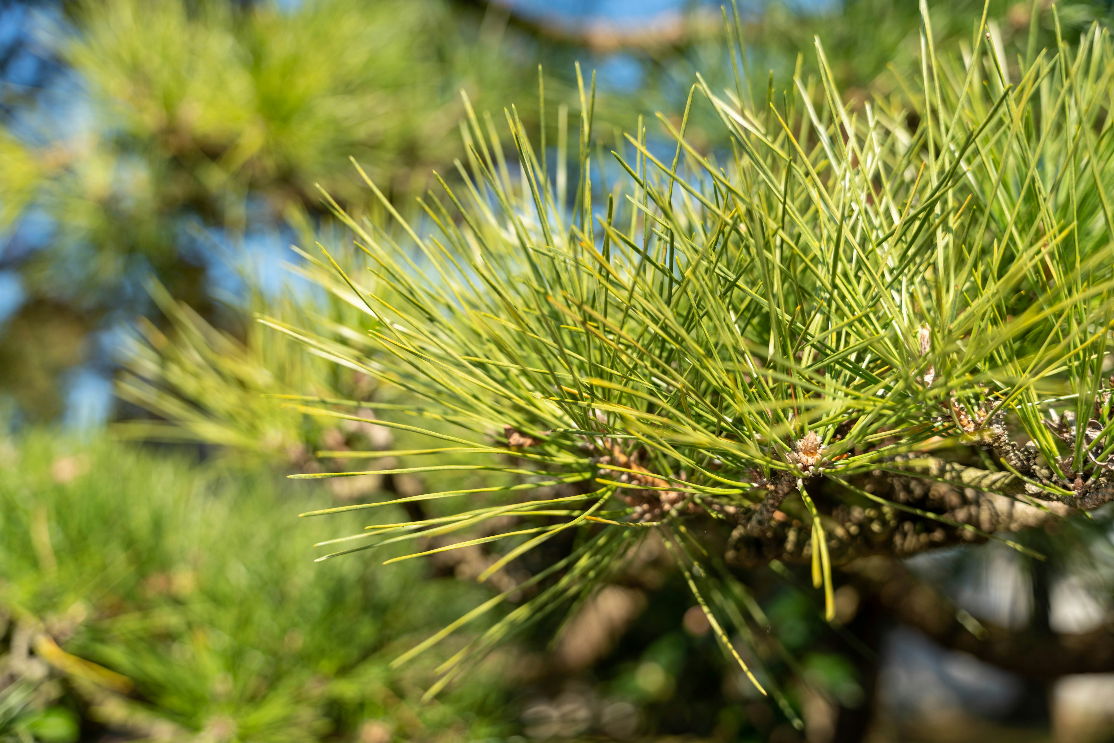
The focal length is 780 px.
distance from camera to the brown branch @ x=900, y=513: 7.7 inches
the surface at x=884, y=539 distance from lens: 7.7 inches
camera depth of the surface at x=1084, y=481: 5.8 inches
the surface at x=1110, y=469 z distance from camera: 5.7 inches
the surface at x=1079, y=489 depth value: 5.8 inches
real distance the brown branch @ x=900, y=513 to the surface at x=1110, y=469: 2.3 inches
